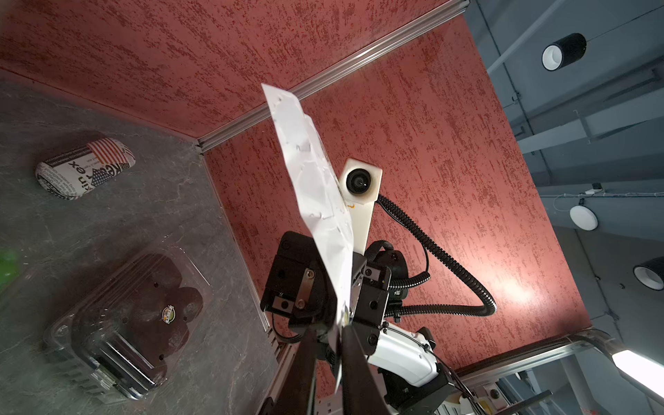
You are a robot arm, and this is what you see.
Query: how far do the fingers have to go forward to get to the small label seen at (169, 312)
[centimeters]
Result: Roughly 18.9 cm ahead of the tips.
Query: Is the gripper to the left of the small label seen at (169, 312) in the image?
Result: No
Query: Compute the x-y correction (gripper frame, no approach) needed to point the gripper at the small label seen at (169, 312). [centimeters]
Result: Go 24.7 cm left and 21.1 cm down.
